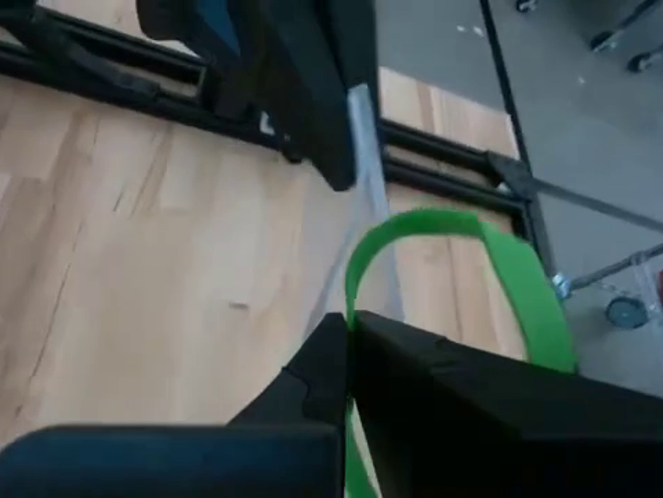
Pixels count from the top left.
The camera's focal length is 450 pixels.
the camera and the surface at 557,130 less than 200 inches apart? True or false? True.
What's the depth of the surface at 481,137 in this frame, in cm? Estimated at 61.8 centimetres.
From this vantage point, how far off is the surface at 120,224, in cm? It's 35.8 centimetres away.
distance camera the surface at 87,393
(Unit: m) About 0.297 metres.
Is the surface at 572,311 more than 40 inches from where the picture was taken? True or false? True.
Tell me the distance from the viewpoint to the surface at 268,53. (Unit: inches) I'd say 4.0 inches.
